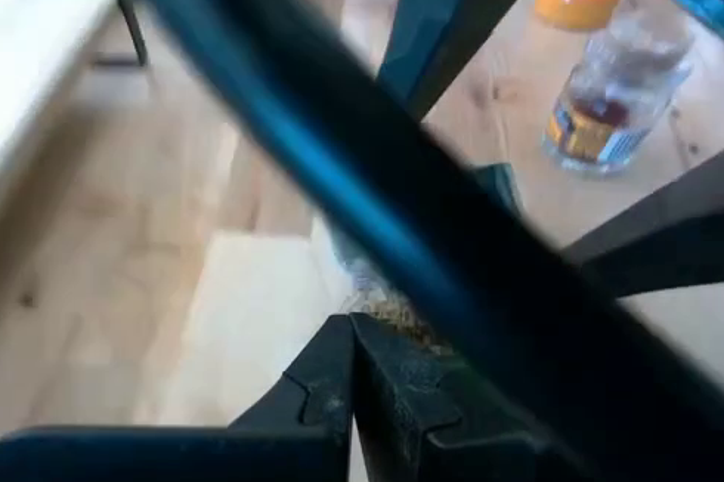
Operator: Looking down the gripper's axis, how far ahead of the tips is the orange-filled bottle at (575, 3)? I need it in millimeters. Return JSON.
Robot: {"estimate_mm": 215}
Operator: Would you say the orange-filled bottle at (575, 3) is left or right of the gripper? Return JSON.
Robot: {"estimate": "right"}
Operator: Using the camera on my hand, how far up or down is the orange-filled bottle at (575, 3) from where I point? I need it in millimeters. Return JSON. Count down as positive.
Robot: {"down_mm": -97}
